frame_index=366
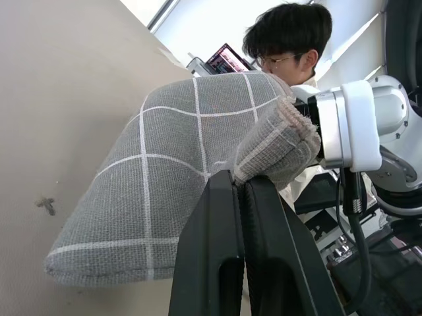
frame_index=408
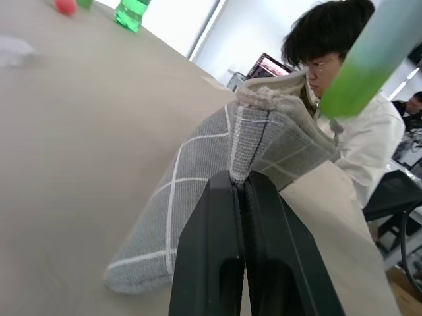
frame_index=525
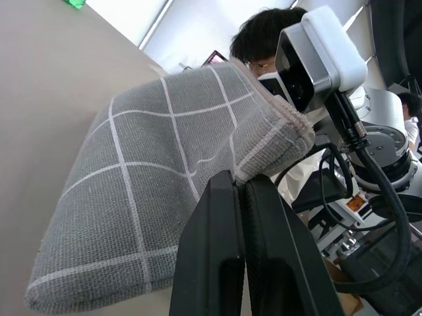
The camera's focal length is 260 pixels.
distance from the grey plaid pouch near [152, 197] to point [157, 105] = 2.9 inches
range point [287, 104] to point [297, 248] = 1.9 inches
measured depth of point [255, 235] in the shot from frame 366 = 2.5 inches
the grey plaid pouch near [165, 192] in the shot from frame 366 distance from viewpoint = 4.3 inches
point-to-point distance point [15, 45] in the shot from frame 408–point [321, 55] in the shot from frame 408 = 29.2 inches
